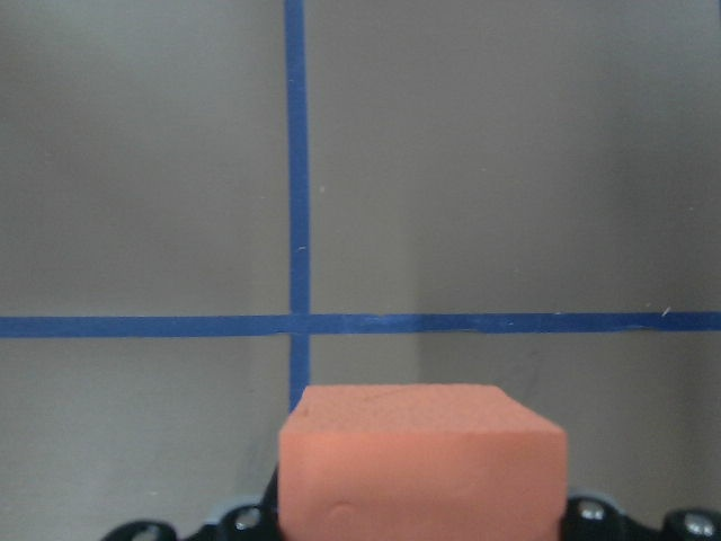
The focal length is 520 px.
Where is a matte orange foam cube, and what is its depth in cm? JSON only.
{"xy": [386, 462], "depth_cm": 11.4}
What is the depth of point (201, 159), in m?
0.259
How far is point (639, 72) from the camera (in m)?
0.275
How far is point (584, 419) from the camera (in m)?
0.260
